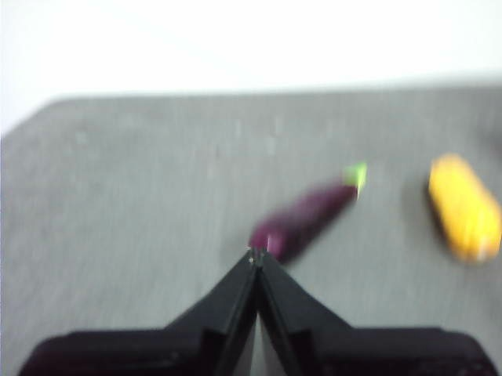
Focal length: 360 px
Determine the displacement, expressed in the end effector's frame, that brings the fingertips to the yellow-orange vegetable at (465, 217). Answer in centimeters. It's 18.4 cm right, 6.3 cm down and 17.3 cm forward in the gripper's frame.
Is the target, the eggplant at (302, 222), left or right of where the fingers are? Easy: right.
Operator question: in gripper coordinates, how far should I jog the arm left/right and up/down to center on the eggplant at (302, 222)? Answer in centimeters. To line the gripper up with the eggplant at (302, 222) in its own frame, it should move 4.0 cm right and 6.6 cm down.
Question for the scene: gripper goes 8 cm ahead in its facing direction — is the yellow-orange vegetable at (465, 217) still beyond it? yes
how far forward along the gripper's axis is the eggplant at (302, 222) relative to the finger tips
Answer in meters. Close to 0.169 m.
